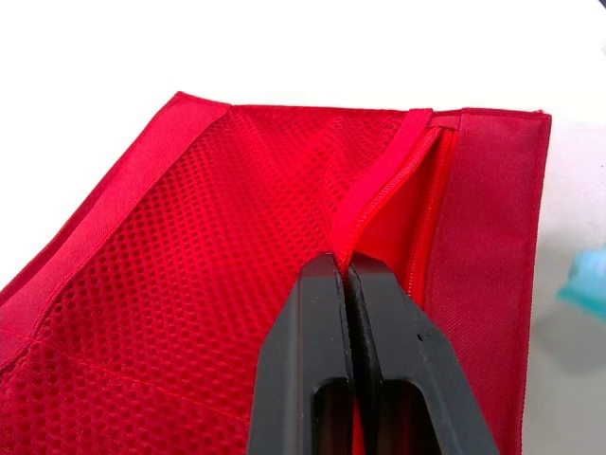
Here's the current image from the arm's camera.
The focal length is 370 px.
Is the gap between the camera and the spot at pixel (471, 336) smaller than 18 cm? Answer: yes
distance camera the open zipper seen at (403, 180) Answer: 10.7 cm from the camera.
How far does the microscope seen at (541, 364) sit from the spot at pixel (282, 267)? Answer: This photo doesn't show any microscope.
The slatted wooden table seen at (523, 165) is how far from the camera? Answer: The camera can't see the slatted wooden table from here.
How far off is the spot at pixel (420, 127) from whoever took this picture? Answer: 12.8 cm or so.
